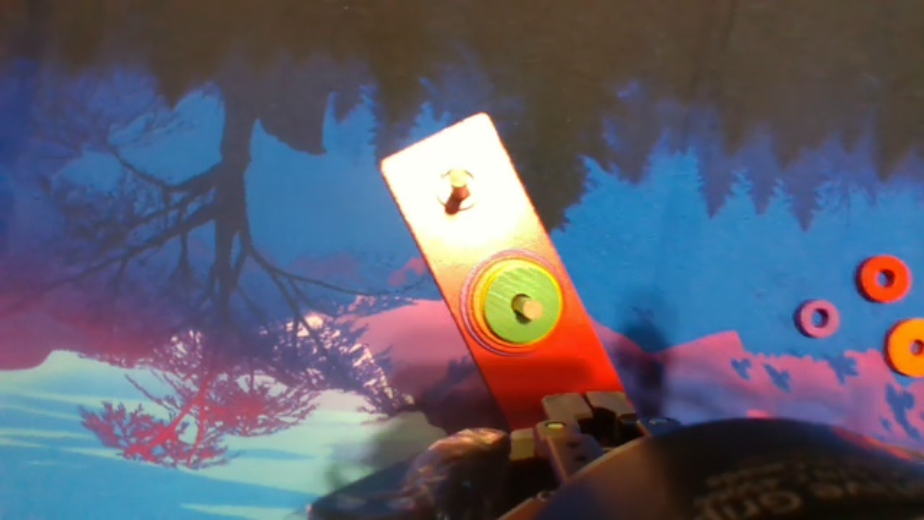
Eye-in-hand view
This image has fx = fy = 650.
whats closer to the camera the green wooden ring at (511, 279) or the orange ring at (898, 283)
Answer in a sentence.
From the camera's viewpoint, the closer of the green wooden ring at (511, 279) and the orange ring at (898, 283) is the green wooden ring.
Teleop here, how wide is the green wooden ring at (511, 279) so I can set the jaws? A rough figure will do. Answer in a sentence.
Measured across, the green wooden ring at (511, 279) comes to 34 millimeters.
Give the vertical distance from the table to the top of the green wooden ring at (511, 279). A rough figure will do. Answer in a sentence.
Measured up from the table, the highest point of the green wooden ring at (511, 279) is at 44 millimeters.
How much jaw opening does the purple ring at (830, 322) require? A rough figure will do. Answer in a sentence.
The true width of the purple ring at (830, 322) is 22 millimeters.
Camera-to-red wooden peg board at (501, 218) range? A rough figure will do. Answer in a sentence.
The red wooden peg board at (501, 218) appears at a camera distance of 321 millimeters.
